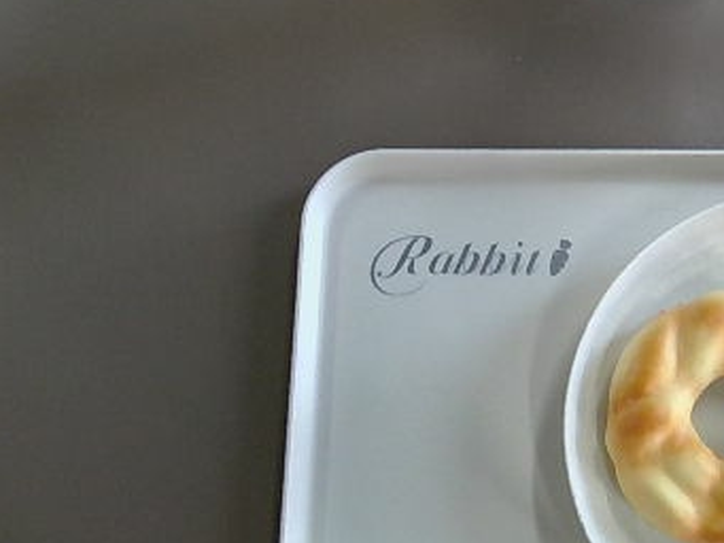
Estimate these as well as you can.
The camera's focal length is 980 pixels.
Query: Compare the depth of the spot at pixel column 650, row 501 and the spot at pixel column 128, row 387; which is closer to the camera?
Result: The spot at pixel column 650, row 501
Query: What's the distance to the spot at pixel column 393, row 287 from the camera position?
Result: 43.2 centimetres
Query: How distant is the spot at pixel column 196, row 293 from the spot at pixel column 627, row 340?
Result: 19.0 centimetres
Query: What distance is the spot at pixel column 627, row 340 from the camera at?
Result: 40.1 centimetres
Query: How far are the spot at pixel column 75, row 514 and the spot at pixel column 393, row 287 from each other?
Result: 16.4 centimetres
